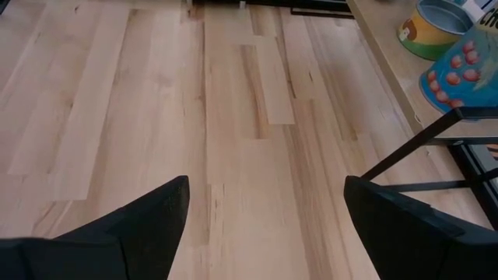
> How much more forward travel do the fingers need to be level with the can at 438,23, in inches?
7.3 inches.
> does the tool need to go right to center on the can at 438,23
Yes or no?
Yes.
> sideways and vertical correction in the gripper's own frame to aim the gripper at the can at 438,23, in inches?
Right: 7.3 inches, up: 3.1 inches.
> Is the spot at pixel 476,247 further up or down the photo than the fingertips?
Down.
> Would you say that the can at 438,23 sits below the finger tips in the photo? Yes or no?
No.
